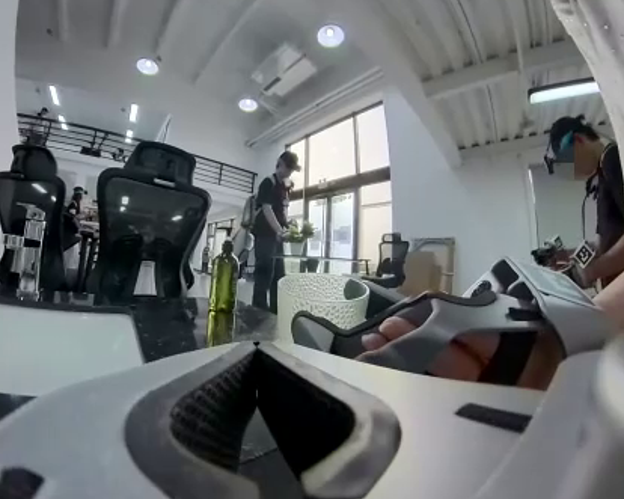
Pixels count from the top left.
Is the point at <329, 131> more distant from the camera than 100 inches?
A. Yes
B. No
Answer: A.
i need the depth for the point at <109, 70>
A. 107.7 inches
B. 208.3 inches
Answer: A.
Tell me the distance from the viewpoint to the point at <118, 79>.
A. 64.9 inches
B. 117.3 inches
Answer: B.
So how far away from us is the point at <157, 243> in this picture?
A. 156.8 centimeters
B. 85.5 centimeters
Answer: B.
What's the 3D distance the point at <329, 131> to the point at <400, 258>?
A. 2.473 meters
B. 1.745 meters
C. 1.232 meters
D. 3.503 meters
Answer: D.
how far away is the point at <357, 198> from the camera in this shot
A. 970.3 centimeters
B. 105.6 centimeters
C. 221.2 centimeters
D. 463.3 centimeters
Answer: D.
